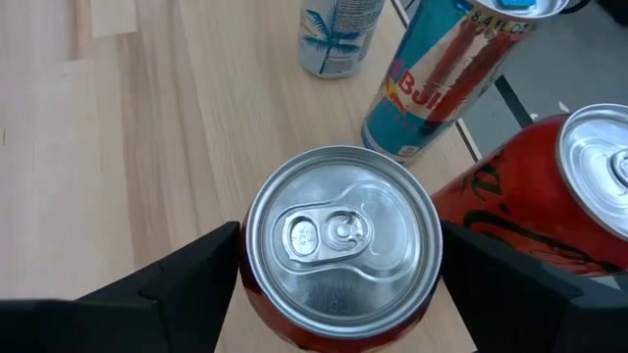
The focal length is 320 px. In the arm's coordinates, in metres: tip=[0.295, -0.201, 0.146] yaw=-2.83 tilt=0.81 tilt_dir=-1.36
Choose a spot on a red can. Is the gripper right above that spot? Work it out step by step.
Red can: at (338, 244)
Spot straight below the gripper: (342, 232)
Error right in the image ~ -0.006 m
Error up in the image ~ -0.009 m
Image right, in the arm's axes = (cos(yaw), sin(yaw)) = (cos(-2.83), sin(-2.83)) = (-0.952, -0.307)
Image up, in the arm's axes = (-sin(yaw), cos(yaw)) = (0.307, -0.952)
Move = error right * image right + error up * image up = -0.006 * (-0.952, -0.307) + (-0.009) * (0.307, -0.952) = (0.003, 0.010) m
Target = tip + move = (0.295, -0.201) + (0.003, 0.010) = (0.298, -0.191) m
Distance to move = sqrt(0.003**2 + 0.010**2) = 0.010 m
Lined up (within 0.02 m)? 0.010 < 0.02, so yes
